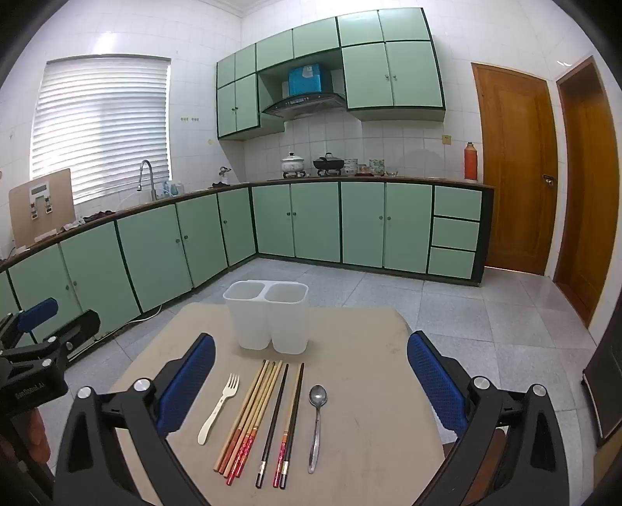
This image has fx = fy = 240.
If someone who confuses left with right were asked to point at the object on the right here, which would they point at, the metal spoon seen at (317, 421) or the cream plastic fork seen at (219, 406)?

The cream plastic fork.

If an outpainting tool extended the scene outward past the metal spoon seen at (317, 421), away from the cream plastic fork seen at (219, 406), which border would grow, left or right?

Right.

